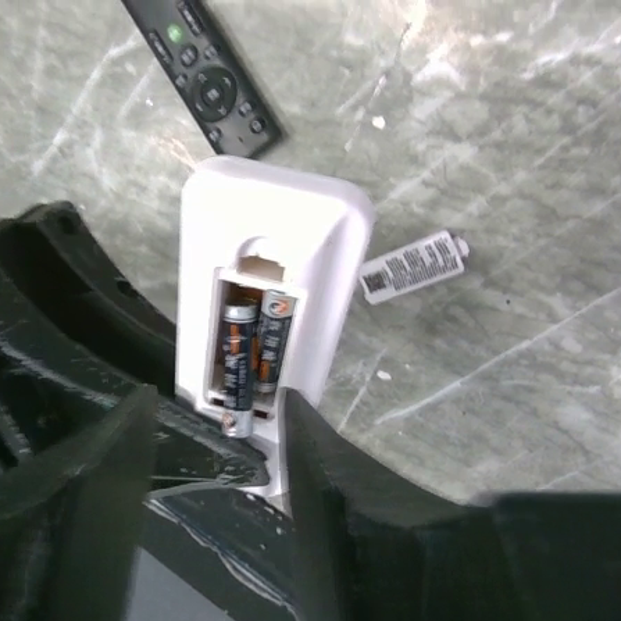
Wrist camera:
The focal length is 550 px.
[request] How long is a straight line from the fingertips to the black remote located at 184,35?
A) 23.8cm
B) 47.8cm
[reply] A
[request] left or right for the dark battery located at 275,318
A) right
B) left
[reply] A
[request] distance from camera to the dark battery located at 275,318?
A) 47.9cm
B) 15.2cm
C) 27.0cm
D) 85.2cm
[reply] B
